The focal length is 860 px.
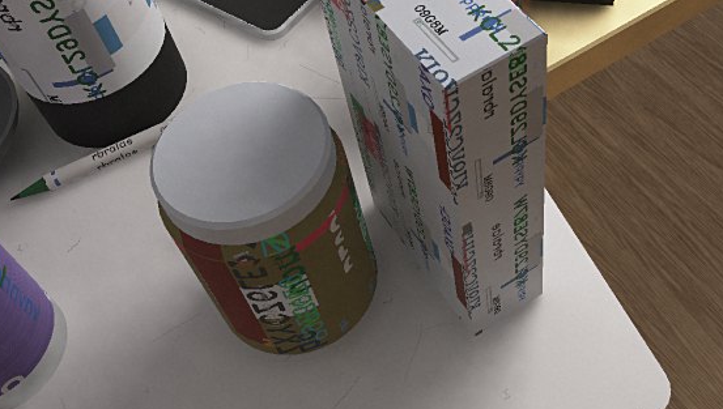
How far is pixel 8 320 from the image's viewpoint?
0.389 meters

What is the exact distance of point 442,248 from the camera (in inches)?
14.48

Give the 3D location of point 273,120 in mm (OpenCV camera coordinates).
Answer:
(-35, -34, 346)

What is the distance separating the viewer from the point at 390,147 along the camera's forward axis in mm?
357

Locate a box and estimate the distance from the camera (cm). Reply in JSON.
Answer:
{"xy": [441, 105], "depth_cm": 26.9}

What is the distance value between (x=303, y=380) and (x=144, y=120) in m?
0.189

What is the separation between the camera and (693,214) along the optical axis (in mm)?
1307

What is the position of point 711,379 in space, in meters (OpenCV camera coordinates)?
(0.475, 0.237, 1.164)

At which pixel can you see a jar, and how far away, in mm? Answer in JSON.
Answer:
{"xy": [267, 216], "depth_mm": 322}

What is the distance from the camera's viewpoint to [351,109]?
386mm

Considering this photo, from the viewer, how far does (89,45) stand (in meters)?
0.445

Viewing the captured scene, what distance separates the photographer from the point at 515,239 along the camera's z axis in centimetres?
35.5

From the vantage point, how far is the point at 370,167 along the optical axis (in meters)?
0.414
